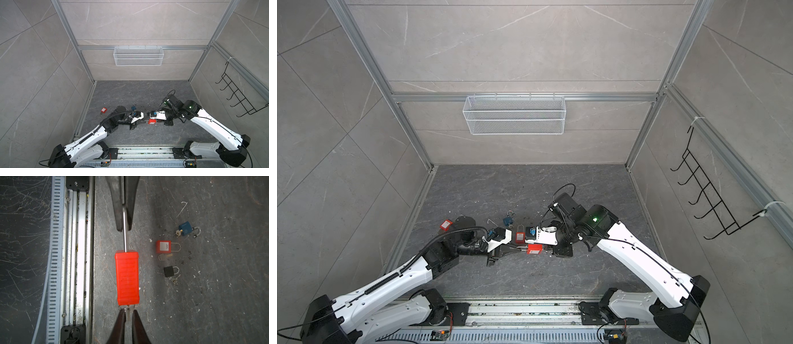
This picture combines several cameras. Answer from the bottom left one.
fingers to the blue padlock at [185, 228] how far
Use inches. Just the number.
13.6
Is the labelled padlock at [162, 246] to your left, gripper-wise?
No.
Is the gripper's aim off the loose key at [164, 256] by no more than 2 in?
No.
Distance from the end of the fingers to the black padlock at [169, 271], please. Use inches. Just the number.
10.6
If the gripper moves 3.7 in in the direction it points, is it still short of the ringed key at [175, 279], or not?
Yes.
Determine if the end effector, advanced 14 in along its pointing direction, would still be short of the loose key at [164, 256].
No.
